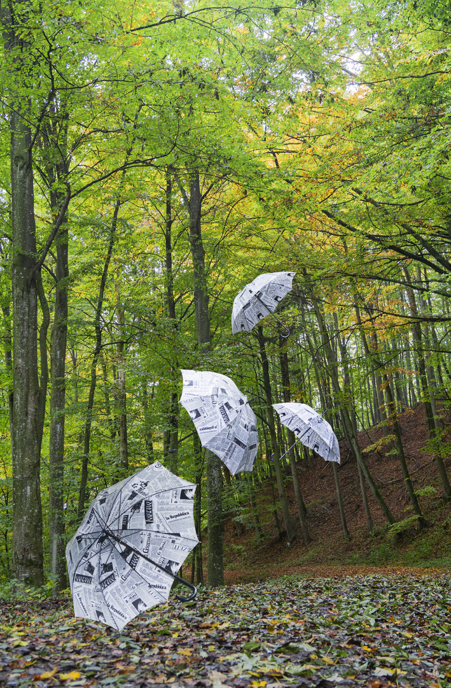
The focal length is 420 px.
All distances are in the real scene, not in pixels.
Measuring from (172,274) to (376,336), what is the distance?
20.4 feet

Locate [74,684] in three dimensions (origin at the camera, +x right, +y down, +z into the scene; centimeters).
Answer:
(-101, 228, 284)

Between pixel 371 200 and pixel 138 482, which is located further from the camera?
pixel 371 200

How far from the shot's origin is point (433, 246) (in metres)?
8.51

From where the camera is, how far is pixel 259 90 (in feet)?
23.2

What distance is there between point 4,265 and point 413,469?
576 inches

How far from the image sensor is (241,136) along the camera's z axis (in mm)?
7059

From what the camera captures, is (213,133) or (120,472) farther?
(120,472)

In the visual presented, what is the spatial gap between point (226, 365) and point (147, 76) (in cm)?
479

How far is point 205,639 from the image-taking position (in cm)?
406

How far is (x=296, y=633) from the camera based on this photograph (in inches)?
167

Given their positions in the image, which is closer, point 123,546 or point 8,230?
point 123,546

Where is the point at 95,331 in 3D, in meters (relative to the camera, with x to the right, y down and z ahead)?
(-2.69, -0.26, 8.77)

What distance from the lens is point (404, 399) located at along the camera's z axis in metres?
22.1

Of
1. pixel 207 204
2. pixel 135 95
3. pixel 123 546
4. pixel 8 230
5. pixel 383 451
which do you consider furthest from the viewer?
pixel 383 451

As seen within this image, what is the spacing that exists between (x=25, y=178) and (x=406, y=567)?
11.5 metres

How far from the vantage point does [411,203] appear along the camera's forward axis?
721 centimetres

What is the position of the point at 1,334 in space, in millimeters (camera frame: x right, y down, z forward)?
(-5786, -255, 10938)

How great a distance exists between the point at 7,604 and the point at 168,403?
4.86 metres

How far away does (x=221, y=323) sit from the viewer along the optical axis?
11.8 metres

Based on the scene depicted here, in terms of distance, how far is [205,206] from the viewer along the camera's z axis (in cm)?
1173

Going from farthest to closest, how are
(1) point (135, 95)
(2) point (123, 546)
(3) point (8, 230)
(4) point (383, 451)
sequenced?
1. (4) point (383, 451)
2. (3) point (8, 230)
3. (1) point (135, 95)
4. (2) point (123, 546)

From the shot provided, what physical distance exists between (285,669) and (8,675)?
1960 millimetres
